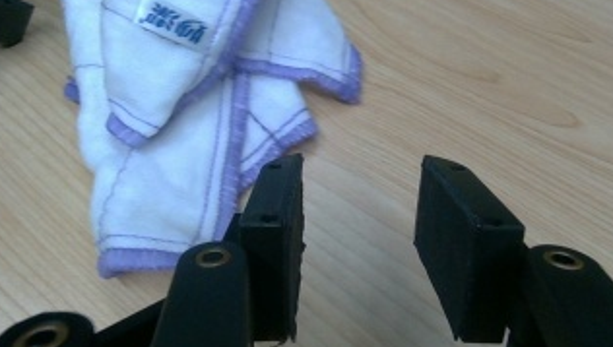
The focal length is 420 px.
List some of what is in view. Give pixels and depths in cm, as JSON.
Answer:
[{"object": "cloth", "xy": [191, 86], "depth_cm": 16.9}]

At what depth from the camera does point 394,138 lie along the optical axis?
0.617 ft

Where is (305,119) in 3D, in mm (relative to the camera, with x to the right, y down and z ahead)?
(0, -23, 180)

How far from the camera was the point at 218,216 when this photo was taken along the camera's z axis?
158 millimetres

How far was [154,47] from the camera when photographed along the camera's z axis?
0.542 ft

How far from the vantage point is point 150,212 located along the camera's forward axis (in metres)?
0.150

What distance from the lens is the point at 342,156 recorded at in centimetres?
18.2

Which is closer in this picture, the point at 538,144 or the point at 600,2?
the point at 538,144

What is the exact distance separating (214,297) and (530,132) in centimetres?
17.7

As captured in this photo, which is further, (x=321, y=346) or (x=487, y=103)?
(x=487, y=103)

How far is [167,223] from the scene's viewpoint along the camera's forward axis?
15.0 cm

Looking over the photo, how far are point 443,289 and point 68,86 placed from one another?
0.187 metres

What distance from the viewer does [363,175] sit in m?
0.177

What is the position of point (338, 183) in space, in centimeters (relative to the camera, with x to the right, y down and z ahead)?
(1.3, 0.4, 17.5)

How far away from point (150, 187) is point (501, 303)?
12.4 cm

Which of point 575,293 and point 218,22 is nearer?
point 575,293

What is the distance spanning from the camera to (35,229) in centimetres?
16.3

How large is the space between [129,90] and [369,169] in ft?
0.333
